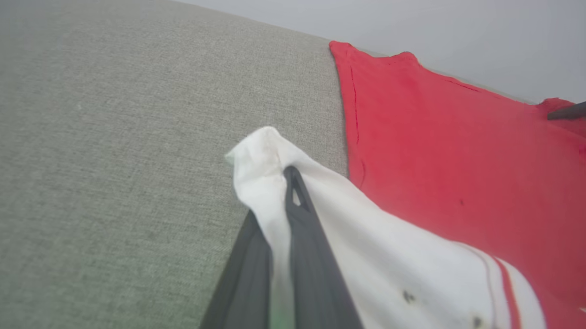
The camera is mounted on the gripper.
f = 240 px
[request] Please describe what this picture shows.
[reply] A dark gripper is positioned at a raised fold of white fabric with red stripes, beside a spread-out red cloth on a grey textured surface, with another dark object at the right edge.
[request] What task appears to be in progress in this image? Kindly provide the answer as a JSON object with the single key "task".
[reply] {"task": "handling a piece of white fabric with a gripper"}
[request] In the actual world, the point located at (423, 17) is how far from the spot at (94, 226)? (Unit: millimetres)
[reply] ~578mm
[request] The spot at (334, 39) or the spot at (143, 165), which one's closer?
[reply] The spot at (143, 165)
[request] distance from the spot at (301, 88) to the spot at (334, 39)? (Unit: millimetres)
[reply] ~347mm
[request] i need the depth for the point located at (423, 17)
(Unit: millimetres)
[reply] ~451mm
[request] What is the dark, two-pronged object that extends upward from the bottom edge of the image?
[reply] It is the gripper, whose dark fingers reach up from the bottom edge.
